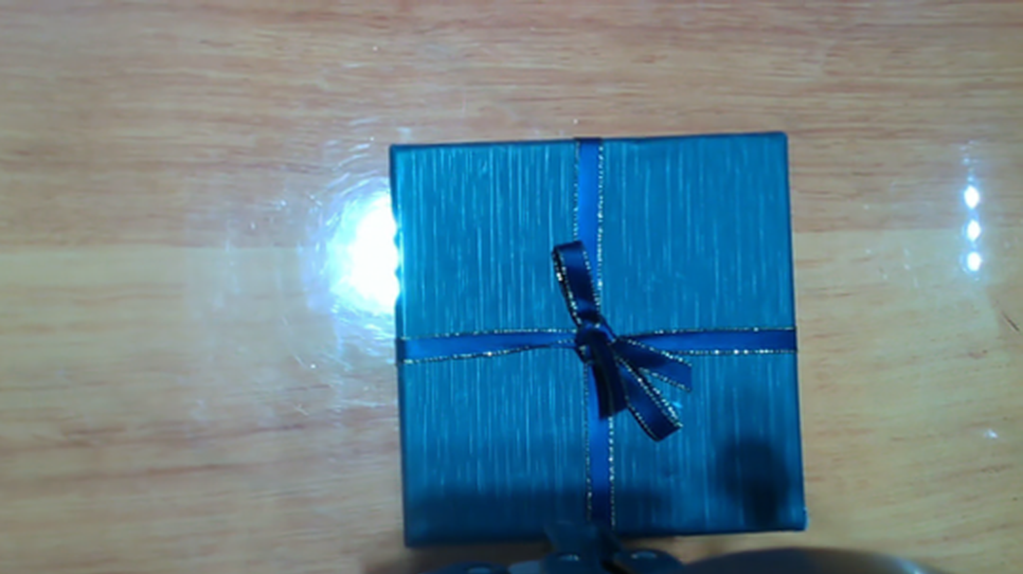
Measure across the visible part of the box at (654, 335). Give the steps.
Actual span ~ 14.8 cm
Endpoints: (398, 346), (794, 330)
Span in pixels = sqrt((794 - 398)**2 + (346 - 330)**2) = 396 px
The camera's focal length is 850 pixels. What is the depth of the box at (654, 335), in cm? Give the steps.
Depth = focal length * actual span / span in pixels = 850 * 14.8 / 396 = 31.8 cm
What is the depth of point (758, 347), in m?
0.32
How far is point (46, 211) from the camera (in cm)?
39.0
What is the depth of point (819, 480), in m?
0.40
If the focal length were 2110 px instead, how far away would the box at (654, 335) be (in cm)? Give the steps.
Depth = focal length * actual span / span in pixels = 2110 * 14.8 / 396 = 78.9 cm
